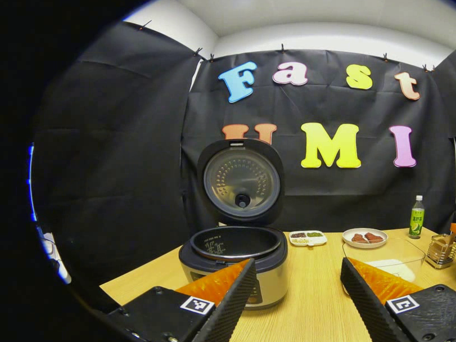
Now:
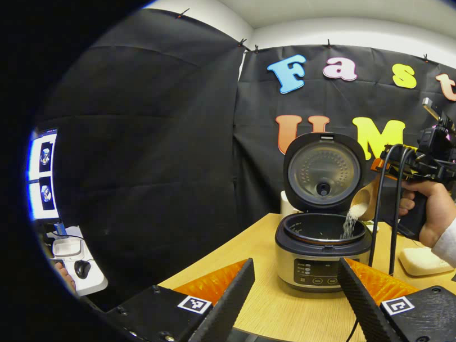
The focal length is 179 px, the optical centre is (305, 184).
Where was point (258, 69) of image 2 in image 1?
[211, 78]
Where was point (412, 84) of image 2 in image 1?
[368, 85]
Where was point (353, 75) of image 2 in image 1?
[303, 79]
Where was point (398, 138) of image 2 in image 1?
[351, 142]
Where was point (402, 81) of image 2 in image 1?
[357, 82]
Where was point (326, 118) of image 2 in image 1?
[273, 126]
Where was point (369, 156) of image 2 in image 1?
[318, 164]
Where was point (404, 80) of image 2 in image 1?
[359, 81]
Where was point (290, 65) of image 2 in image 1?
[240, 73]
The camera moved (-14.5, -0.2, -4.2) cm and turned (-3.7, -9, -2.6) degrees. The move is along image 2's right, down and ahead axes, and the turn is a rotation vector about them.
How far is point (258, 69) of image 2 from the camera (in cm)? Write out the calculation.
Match in image 1: (211, 78)
Lens distortion: too large to triangulate
Depth by eye ~ 99.8 cm
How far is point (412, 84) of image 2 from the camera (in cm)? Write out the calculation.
Match in image 1: (368, 85)
Lens distortion: too large to triangulate
Depth by eye ~ 90.4 cm
